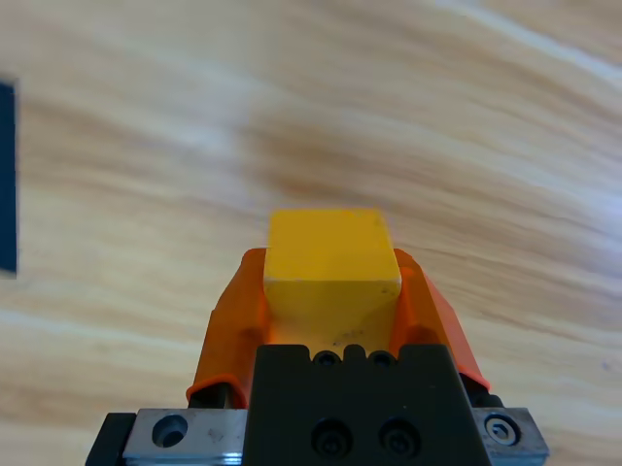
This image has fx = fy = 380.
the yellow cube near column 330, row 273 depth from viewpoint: 12.0 centimetres
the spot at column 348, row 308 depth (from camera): 12.4 centimetres
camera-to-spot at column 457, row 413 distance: 7.1 centimetres
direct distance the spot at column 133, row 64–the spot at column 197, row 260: 10.0 centimetres
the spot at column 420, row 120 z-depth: 18.6 centimetres
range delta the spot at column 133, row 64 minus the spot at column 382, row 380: 8.5 centimetres
